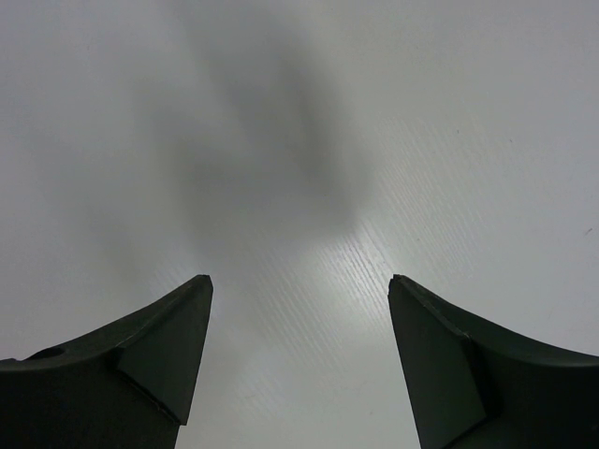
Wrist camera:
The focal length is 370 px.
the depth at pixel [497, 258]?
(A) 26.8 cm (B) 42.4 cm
(A)
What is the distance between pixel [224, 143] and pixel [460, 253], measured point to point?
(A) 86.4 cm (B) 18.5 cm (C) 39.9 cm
(B)
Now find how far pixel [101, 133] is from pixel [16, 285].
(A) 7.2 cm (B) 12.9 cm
(B)
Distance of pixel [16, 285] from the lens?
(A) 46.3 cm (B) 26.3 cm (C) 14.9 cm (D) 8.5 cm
(B)
